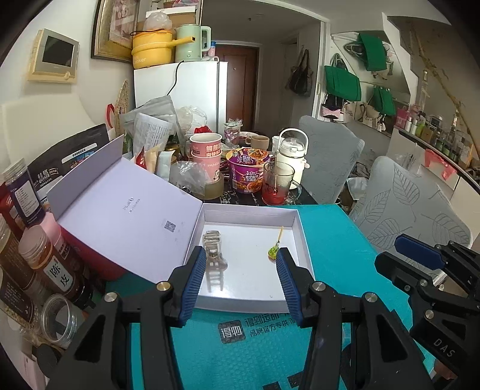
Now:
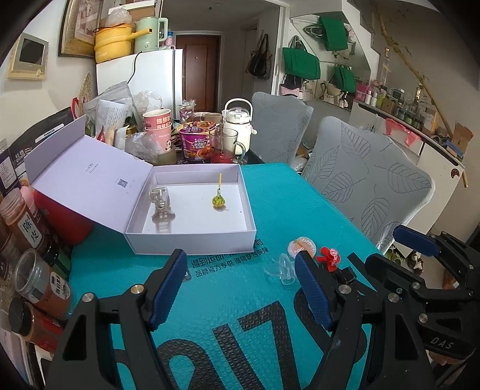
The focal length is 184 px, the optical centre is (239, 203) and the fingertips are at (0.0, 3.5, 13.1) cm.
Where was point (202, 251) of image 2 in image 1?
[259, 311]
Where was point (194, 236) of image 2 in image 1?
[249, 293]
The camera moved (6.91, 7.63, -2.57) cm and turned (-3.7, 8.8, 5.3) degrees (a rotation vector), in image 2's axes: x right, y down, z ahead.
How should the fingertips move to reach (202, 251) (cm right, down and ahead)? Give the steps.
Same point in image 1: (259, 311)
Lens distortion: too large to triangulate
Depth ≈ 30.8 cm
Right of the camera ≈ -6.3 cm
Down from the camera ≈ 8.5 cm
Offset = (right, down, depth) - fingertips = (-6.3, 8.5, 30.8) - (0.0, 3.5, 13.1) = (-6.3, 5.0, 17.7) cm
Is that point where the fingertips would close? no
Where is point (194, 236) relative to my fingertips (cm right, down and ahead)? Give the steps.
Same point in image 1: (249, 293)
Lens distortion: too large to triangulate
Depth ≈ 28.1 cm
Right of the camera ≈ -7.0 cm
Down from the camera ≈ 5.3 cm
Offset = (right, down, depth) - fingertips = (-7.0, 5.3, 28.1) - (0.0, 3.5, 13.1) = (-7.0, 1.8, 15.0) cm
Is that point where the fingertips would close? no
